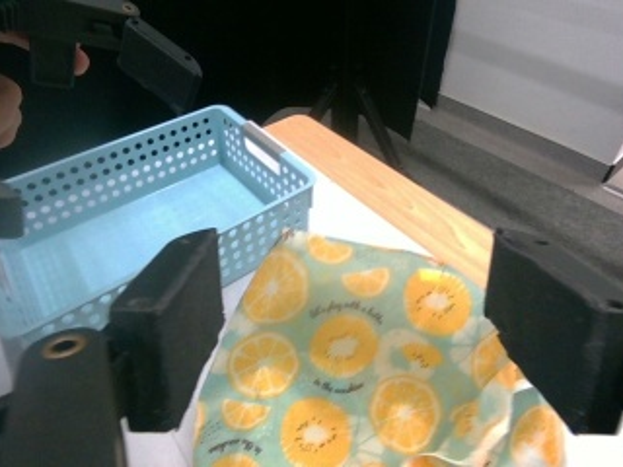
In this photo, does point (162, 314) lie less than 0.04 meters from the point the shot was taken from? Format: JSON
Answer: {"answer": false}
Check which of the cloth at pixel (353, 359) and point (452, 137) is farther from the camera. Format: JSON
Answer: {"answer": "point (452, 137)"}
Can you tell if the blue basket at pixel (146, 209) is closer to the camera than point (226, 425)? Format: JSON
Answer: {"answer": false}
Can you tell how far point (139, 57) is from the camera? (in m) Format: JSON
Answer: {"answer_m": 0.196}
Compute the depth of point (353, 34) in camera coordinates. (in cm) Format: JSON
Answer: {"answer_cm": 140.8}
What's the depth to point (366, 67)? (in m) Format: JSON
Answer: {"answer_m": 1.505}
